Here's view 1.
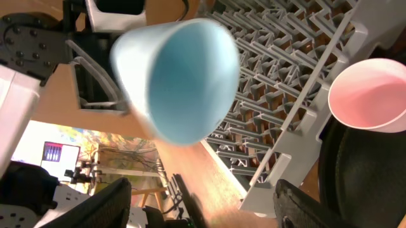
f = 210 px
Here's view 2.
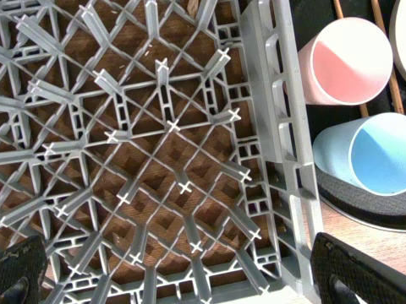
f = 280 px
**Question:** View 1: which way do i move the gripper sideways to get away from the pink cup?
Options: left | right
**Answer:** left

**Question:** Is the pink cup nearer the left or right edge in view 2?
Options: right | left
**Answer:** right

